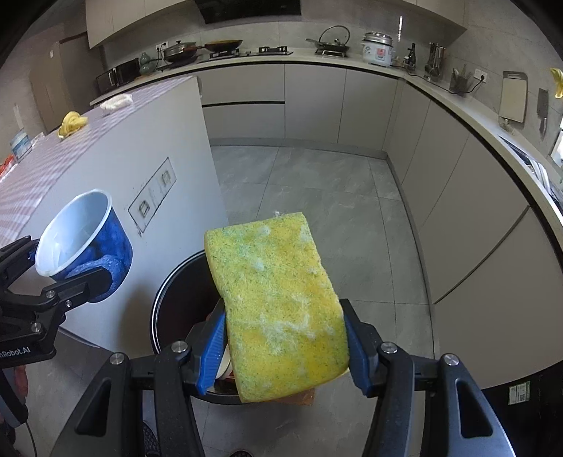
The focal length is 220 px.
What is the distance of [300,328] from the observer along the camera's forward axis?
0.088 metres

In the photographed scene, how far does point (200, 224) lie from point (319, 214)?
0.782m

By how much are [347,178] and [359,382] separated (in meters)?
1.609

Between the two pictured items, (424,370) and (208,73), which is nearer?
(424,370)

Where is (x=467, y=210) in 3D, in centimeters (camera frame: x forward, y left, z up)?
(65.2, -72.8, 8.9)

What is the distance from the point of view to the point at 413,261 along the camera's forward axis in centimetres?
108.5

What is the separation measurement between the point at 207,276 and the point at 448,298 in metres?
0.927

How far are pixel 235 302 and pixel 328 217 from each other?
4.076 ft

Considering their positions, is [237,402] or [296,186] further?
[296,186]

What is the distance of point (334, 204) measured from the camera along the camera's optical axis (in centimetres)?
136.6

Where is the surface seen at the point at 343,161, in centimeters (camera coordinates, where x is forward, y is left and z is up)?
(169.1, -49.6, 54.0)

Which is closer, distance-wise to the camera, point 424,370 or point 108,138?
point 424,370

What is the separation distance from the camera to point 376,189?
4.833ft

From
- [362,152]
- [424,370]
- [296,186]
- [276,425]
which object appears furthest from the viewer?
[362,152]

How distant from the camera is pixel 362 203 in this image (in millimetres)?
1379

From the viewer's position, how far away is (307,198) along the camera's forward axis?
1402 mm

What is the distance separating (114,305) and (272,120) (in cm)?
168.3

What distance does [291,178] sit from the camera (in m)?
1.543

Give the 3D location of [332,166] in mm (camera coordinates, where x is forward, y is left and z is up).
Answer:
(1640, -386, 479)

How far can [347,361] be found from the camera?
7.9 cm

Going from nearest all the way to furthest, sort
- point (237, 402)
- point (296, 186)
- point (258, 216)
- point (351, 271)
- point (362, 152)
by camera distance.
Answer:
point (237, 402)
point (351, 271)
point (258, 216)
point (296, 186)
point (362, 152)

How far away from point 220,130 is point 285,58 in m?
0.846

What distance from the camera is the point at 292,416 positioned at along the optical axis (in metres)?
0.635
